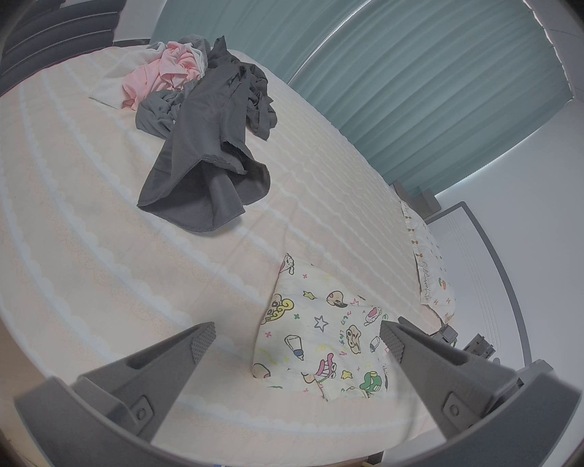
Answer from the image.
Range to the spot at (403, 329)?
around 7.2 cm
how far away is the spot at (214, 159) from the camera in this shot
around 19.4 cm
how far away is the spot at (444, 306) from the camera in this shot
around 67.6 cm
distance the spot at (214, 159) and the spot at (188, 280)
around 14.9 cm
